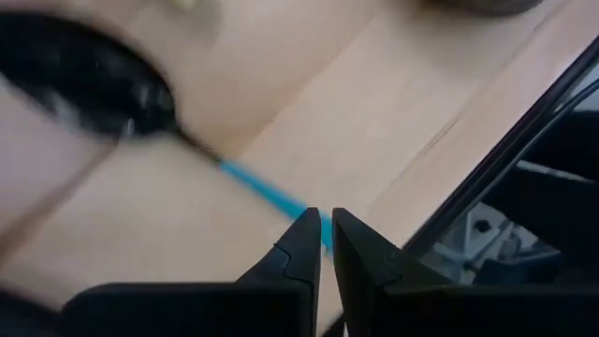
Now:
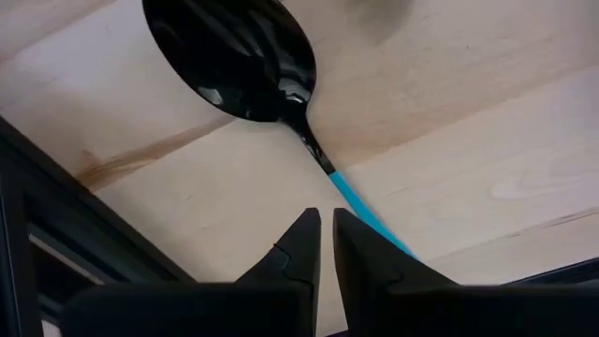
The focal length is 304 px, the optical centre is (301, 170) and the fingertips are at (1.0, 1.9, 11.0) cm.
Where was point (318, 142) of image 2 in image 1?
[203, 141]
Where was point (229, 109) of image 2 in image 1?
[109, 138]
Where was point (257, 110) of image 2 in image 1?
[138, 130]
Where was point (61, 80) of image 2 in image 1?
out of view
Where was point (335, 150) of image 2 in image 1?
[220, 143]
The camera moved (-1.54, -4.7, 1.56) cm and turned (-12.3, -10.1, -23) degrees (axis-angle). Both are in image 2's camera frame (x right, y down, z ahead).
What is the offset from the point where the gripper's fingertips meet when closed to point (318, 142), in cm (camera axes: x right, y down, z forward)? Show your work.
Same point in image 1: (203, 141)
Lens distortion: small
Corrected for the turn = (203, 141) rotated by (12.3, 10.1, 23) degrees = (287, 50)
Shift in y = 50 - 142 = -92 px
Pixels from centre = 50 - 170 = -120 px
Depth = (focal length × move down - pixels from centre × move ahead) / shift = (304 × (-4.7) - (-120) × 1.56) / (-92) = (-1428.8 - (-187.2)) / (-92) = -1241.6 / (-92) = 13.5 cm
Right of the camera = (x - centre x) × depth / focal length = (318 - 301) × 13.5 / 304 = 0.8 cm
Down from the camera = (y - centre y) × depth / focal length = (142 - 170) × 13.5 / 304 = -1.2 cm
Offset = (right, down, depth) - fingertips = (0.8, -1.2, 13.5) - (1.0, 1.9, 11.0) = (-0.2, -3.1, 2.5) cm
If I closed now, would that point be between the fingertips? no
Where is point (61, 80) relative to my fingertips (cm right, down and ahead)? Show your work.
Same point in image 1: out of view, so can't triangulate
Depth ≈ 11.2 cm
Right of the camera ≈ -9.0 cm
Down from the camera ≈ -3.4 cm
Offset = (right, down, depth) - fingertips = (-9.0, -3.4, 11.2) - (1.0, 1.9, 11.0) = (-10.0, -5.3, 0.2) cm
If I closed now, would that point be between the fingertips? no
